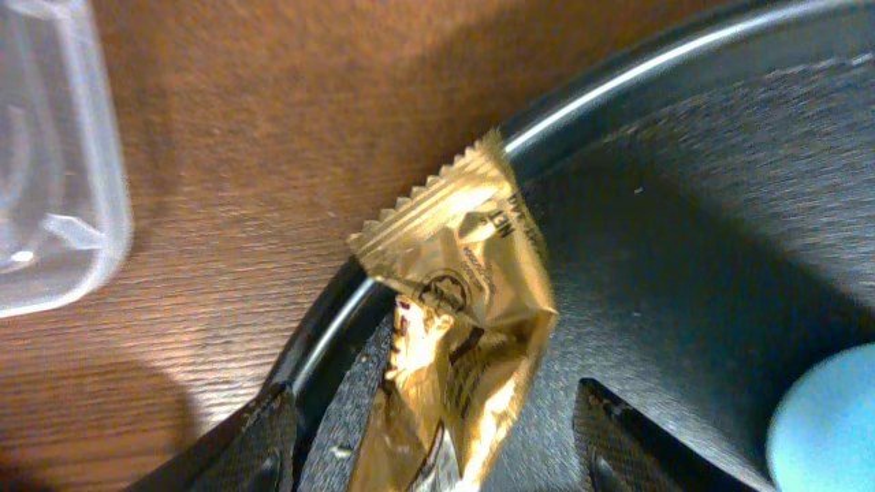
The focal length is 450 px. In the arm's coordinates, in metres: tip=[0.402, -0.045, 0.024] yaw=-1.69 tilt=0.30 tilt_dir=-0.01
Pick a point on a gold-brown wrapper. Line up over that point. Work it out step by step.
Gold-brown wrapper: at (451, 248)
Going straight down, the gripper lands at: (435, 404)
Offset right in the image: about 0.003 m
Offset up in the image: about 0.037 m
Image right, in the arm's axes = (cos(yaw), sin(yaw)) = (cos(-1.69), sin(-1.69)) = (-0.119, -0.993)
Image up, in the arm's axes = (-sin(yaw), cos(yaw)) = (0.993, -0.119)
Move = offset right * image right + offset up * image up = 0.003 * (-0.119, -0.993) + 0.037 * (0.993, -0.119) = (0.036, -0.007) m
Goal = tip + move = (0.402, -0.045) + (0.036, -0.007) = (0.438, -0.052) m
Distance to move = sqrt(0.036^2 + (-0.007)^2) = 0.037 m
Lined up before the move (within 0.02 m)? 0.037 >= 0.02, so no
